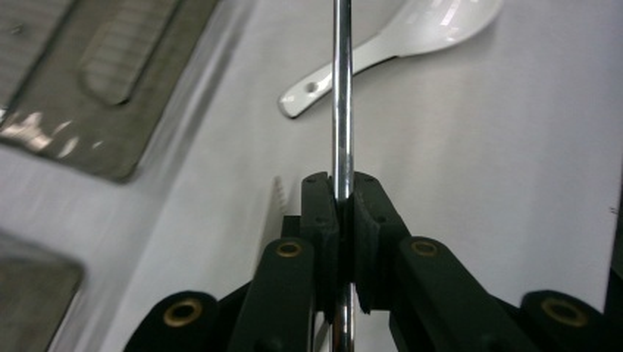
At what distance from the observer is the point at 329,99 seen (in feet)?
0.60

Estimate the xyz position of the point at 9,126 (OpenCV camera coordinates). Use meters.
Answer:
(-0.107, -0.018, 0.113)

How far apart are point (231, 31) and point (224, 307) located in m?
0.19

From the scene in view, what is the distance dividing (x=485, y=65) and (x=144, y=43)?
0.18 meters

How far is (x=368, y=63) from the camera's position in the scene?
174mm

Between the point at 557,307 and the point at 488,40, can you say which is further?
the point at 488,40

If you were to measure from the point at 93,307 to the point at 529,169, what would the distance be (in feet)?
0.78

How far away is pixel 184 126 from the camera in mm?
189

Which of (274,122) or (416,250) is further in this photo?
(274,122)

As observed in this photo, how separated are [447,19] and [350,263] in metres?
0.15

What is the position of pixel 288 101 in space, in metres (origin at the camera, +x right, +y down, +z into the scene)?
(-0.013, -0.042, 0.182)

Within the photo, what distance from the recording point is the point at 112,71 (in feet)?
0.48

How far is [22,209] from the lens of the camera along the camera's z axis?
0.18 meters

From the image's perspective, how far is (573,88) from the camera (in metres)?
0.17

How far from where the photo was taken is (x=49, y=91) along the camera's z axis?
0.398ft

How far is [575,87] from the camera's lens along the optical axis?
0.17 metres

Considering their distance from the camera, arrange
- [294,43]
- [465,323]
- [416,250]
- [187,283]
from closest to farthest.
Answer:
[465,323], [416,250], [187,283], [294,43]
